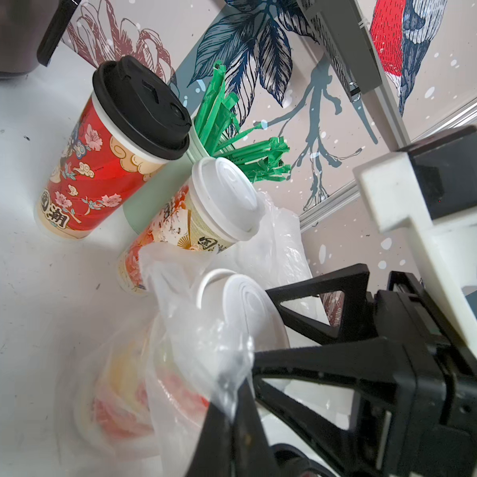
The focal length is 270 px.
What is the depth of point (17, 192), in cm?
28.4
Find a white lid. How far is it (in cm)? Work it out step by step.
Position in the image: (226, 194)
Endpoints: (193, 165), (258, 229)
Apparent size = √((258 - 193)² + (229 - 165)²) = 91 px
Physical size ≈ 8.3 cm
Distance from the camera = focal length × physical size / apparent size = 270 × 8.3 / 91 = 24.6 cm
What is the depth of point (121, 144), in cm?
20.8
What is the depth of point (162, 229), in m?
0.27
